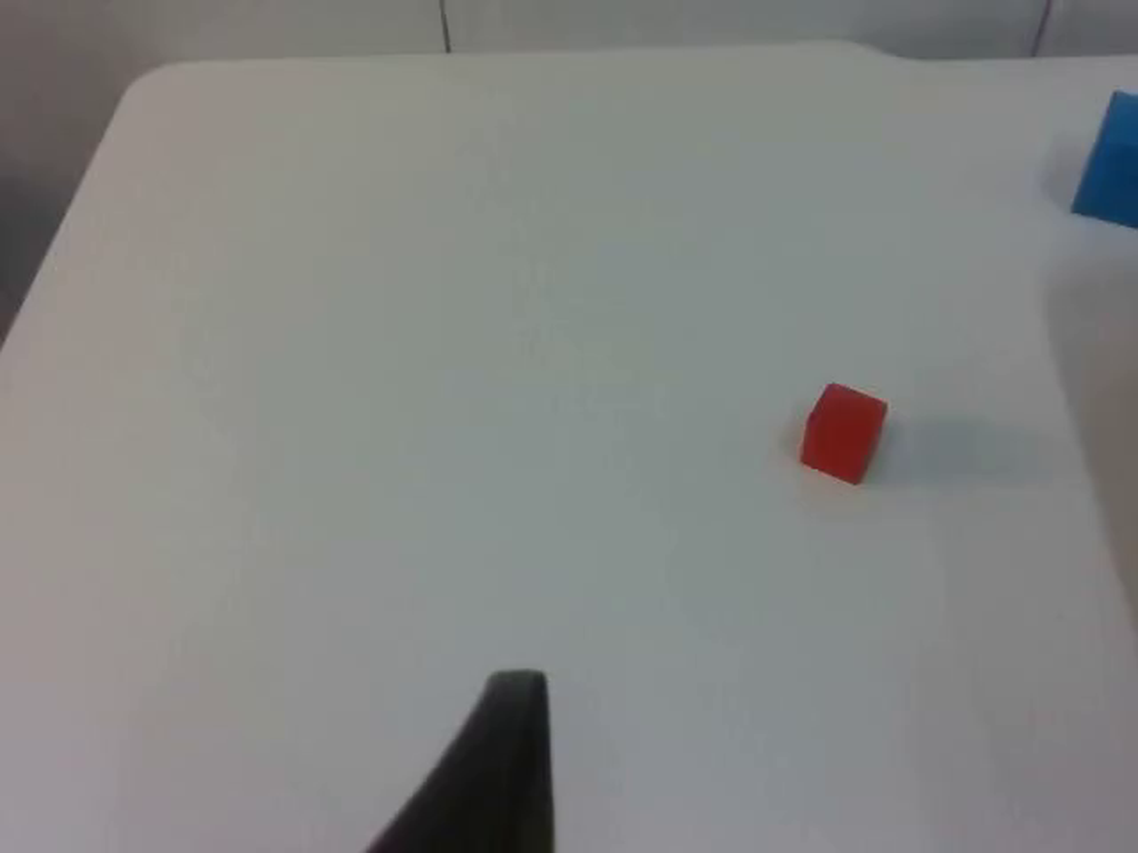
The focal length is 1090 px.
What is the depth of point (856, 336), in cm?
55.9
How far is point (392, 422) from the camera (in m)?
0.532
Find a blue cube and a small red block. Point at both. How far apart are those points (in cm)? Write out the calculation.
Blue cube: at (1108, 191), depth ≈ 59.5 cm
Small red block: at (843, 425), depth ≈ 48.1 cm
Gap across the image ≈ 21.3 cm
Depth gap = 59.5 - 48.1 = 11.4 cm
Straight-line distance = sqrt(gap across the image^2 + depth gap^2) = sqrt(21.3^2 + 11.4^2) = 24.2 cm
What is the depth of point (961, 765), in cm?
41.2
